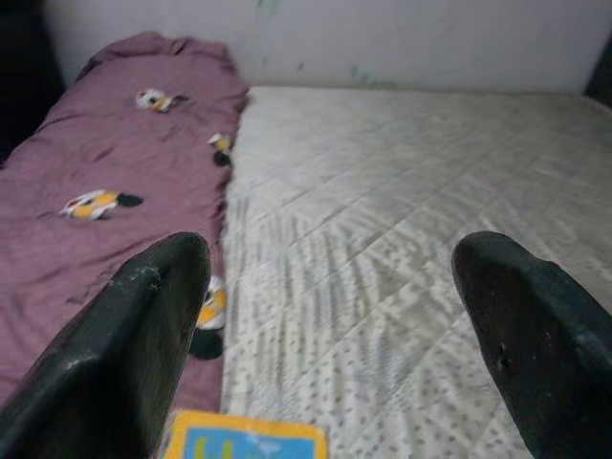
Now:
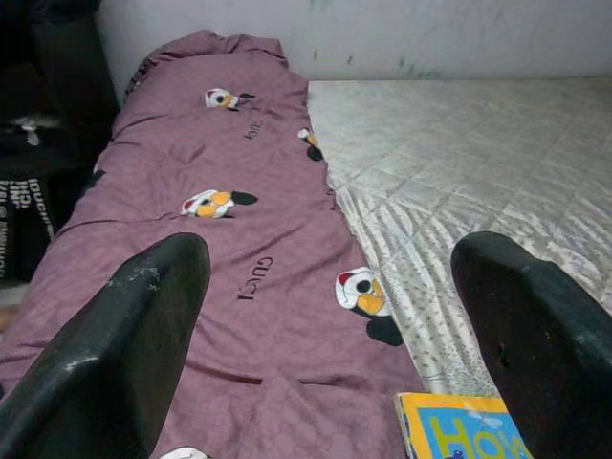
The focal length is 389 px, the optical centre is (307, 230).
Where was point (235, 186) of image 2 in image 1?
[127, 188]
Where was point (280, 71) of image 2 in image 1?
[219, 75]
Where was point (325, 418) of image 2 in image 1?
hidden
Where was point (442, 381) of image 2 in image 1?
[245, 400]
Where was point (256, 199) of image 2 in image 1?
[140, 202]
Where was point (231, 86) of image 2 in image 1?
[166, 88]
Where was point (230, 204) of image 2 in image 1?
[111, 205]
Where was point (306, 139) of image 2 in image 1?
[214, 144]
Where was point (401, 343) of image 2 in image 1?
[215, 358]
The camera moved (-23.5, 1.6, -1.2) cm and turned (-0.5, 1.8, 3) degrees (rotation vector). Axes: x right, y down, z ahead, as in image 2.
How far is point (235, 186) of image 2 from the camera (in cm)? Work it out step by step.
In image 1: (127, 188)
Lens distortion: small
With the camera's turn undone = (127, 188) rotated by (0.5, -1.8, -3) degrees = (110, 194)
Shift in x = 110 − 235 = -125 px
Pixels from centre = 110 − 307 = -197 px
Depth = (focal length × move right − pixels from centre × move ahead) ÷ shift = (389 × (-23.5) − (-197) × (-1.2)) ÷ (-125) = (-9141.5 − 236.4) ÷ (-125) = -9377.9 ÷ (-125) = 75.0 cm
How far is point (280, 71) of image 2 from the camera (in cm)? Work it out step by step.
In image 1: (219, 75)
Lens distortion: small
With the camera's turn undone = (219, 75) rotated by (0.5, -1.8, -3) degrees = (198, 75)
Shift in x = 198 − 280 = -82 px
Pixels from centre = 198 − 307 = -109 px
Depth = (focal length × move right − pixels from centre × move ahead) ÷ shift = (389 × (-23.5) − (-109) × (-1.2)) ÷ (-82) = (-9141.5 − 130.8) ÷ (-82) = -9272.3 ÷ (-82) = 113.1 cm
